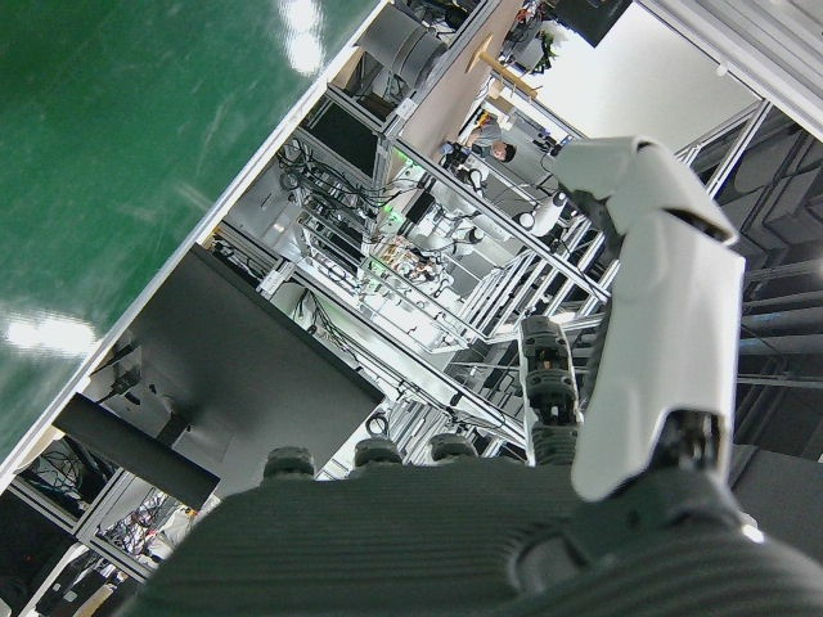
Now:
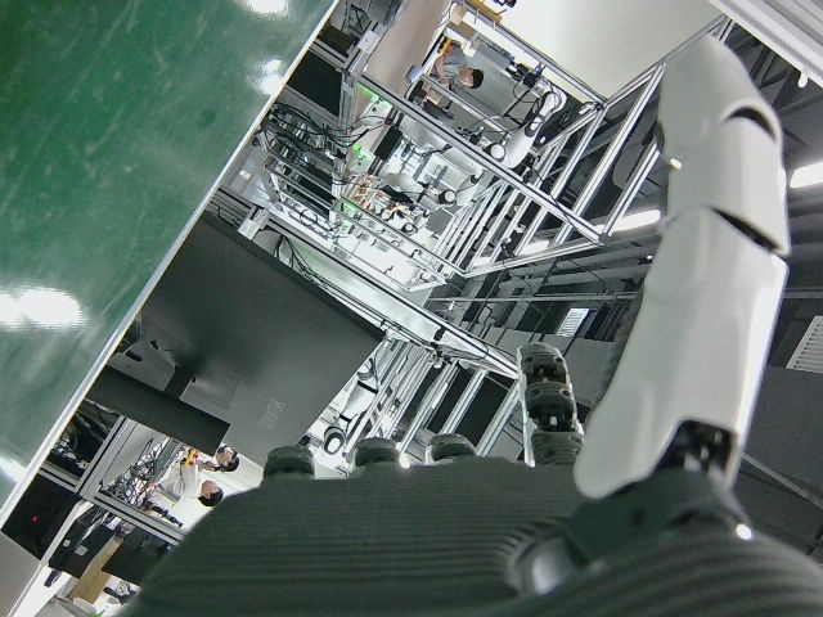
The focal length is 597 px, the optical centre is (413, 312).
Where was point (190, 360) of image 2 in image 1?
[187, 408]
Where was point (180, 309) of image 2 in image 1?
[179, 353]
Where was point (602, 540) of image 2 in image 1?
on the gripper
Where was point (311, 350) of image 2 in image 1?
[307, 406]
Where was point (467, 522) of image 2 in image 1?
on the gripper
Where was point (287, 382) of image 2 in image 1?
[281, 438]
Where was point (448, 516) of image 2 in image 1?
on the gripper
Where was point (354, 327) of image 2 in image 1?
[352, 385]
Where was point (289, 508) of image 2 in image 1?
on the gripper
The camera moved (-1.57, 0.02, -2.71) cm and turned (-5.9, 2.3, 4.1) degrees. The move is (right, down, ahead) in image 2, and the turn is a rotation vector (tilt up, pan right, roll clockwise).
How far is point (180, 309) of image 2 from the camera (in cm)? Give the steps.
In image 1: (179, 353)
Lens distortion: small
Without the rotation = (179, 353) rotated by (5.9, -2.3, -4.1) degrees = (153, 309)
Disparity in x = 153 - 180 = -27 px
Pixels from centre = 153 - 413 = -260 px
Depth = (focal length * move right - pixels from centre * move ahead) / disparity = (597 * (-1.57) - (-260) * (-2.71)) / (-27) = (-937.29 - 704.6) / (-27) = -1641.89 / (-27) = 60.8 cm
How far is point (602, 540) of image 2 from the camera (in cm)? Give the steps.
In image 1: it moves with the camera, so can't triangulate
Estimated depth ≈ 7.6 cm
